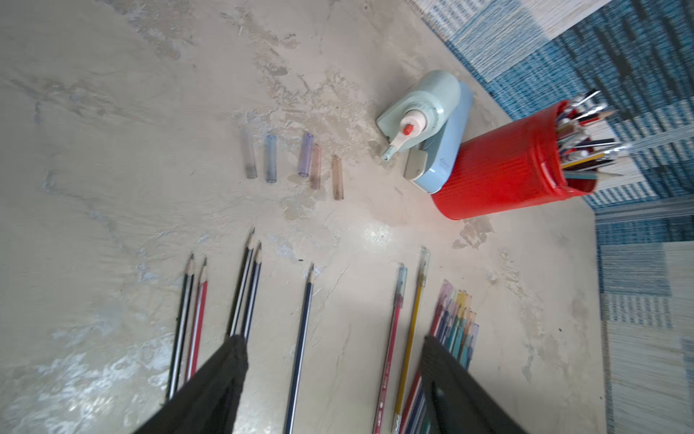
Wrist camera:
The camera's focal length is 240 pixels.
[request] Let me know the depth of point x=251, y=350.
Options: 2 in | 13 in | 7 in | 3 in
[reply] 3 in
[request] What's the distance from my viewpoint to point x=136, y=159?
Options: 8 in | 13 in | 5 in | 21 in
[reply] 8 in
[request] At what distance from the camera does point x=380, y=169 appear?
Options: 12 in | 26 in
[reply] 12 in
